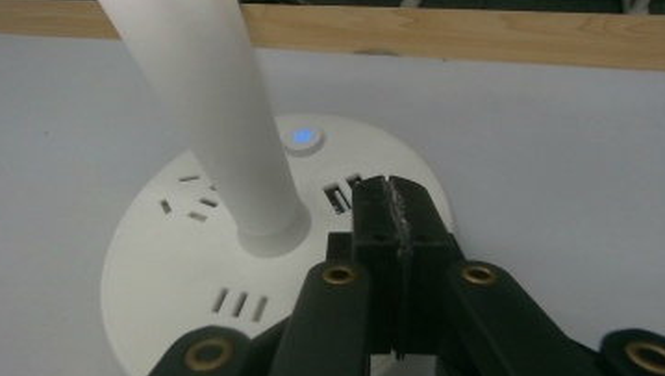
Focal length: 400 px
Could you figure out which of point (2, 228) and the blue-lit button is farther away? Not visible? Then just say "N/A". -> point (2, 228)
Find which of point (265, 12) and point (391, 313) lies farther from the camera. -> point (265, 12)
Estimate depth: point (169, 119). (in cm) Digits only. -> 22.8
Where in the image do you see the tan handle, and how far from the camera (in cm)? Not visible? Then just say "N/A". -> N/A
